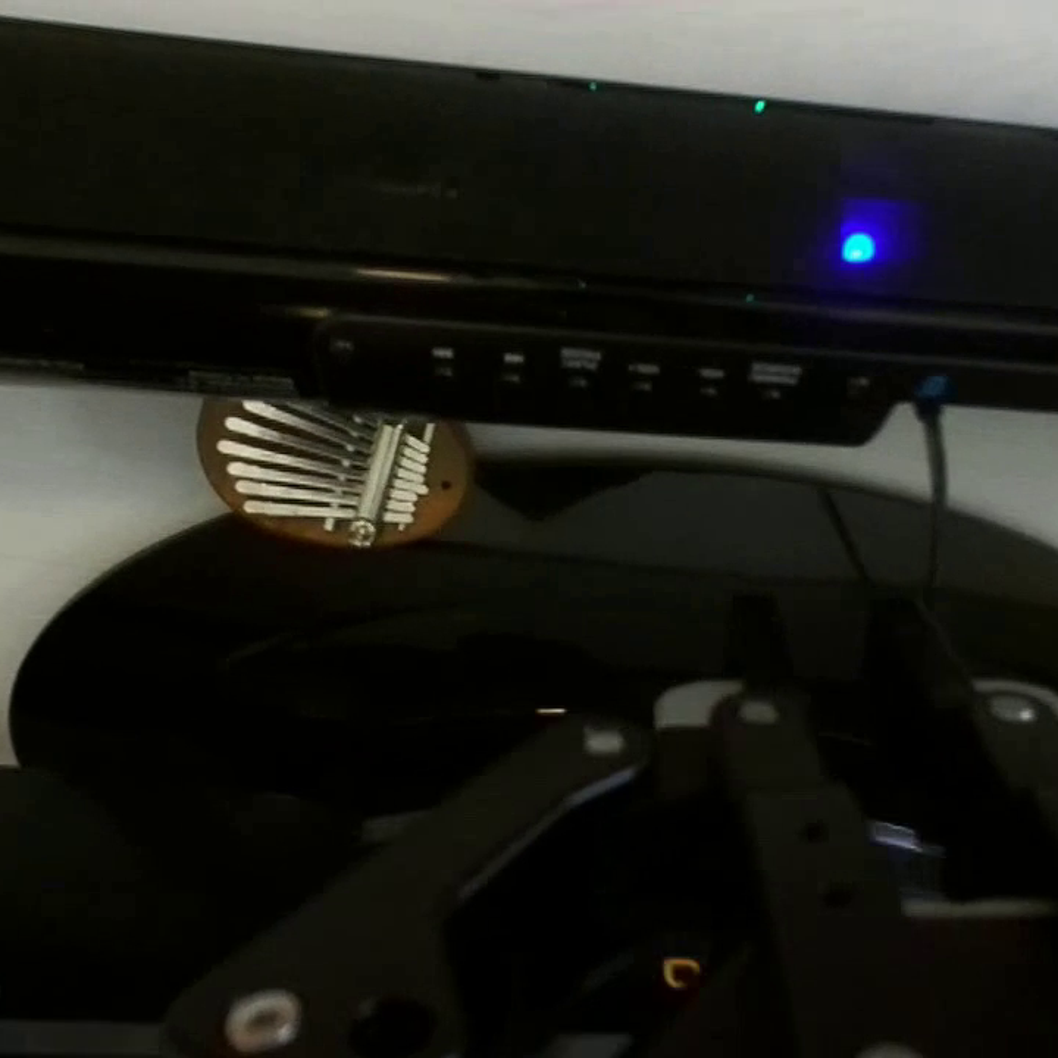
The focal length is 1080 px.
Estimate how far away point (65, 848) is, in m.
0.280
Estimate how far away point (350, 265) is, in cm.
19.9
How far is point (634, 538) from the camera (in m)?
0.315
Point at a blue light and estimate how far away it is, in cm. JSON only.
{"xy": [860, 247], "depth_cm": 21.6}
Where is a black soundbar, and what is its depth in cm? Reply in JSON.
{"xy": [5, 196], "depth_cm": 19.3}
